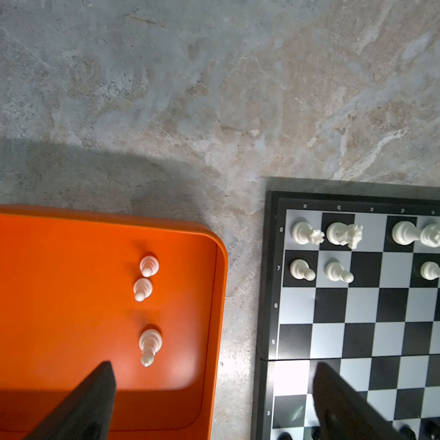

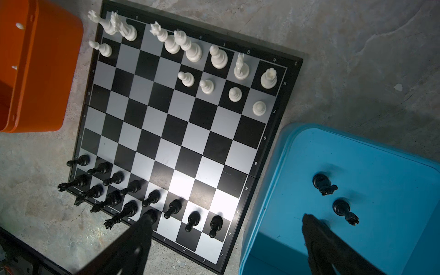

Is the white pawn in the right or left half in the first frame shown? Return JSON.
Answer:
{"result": "right"}
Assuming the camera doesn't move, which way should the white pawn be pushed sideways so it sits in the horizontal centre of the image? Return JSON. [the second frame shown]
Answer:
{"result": "right"}
